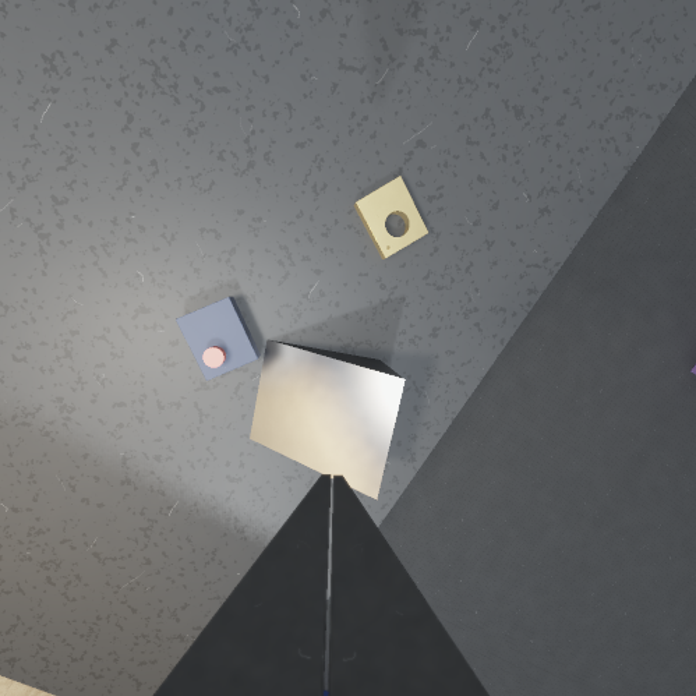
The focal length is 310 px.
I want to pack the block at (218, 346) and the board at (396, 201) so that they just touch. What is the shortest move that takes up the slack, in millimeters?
185
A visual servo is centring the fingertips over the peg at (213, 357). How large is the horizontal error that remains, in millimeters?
110
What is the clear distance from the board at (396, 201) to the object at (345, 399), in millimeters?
127
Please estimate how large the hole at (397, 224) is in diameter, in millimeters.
31
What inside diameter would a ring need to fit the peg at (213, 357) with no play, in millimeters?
23
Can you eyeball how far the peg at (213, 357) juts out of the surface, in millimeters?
11
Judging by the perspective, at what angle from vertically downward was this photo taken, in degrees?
13
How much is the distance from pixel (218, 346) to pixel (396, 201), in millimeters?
273
